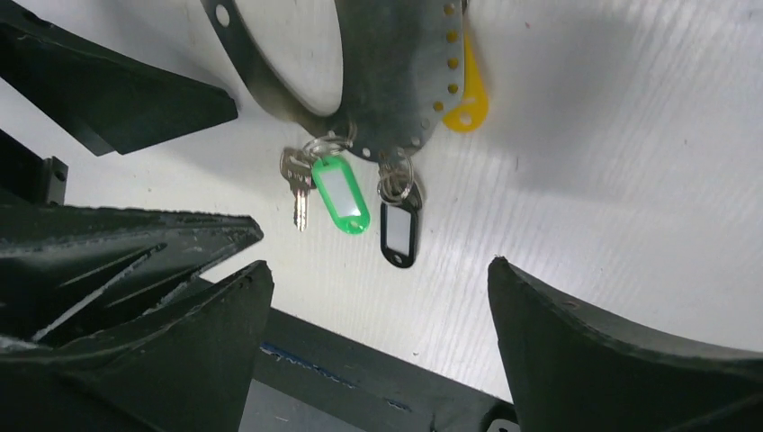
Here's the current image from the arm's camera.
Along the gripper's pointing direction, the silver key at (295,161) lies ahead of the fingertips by 8 centimeters.
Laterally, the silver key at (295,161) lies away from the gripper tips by 5 centimeters to the left.
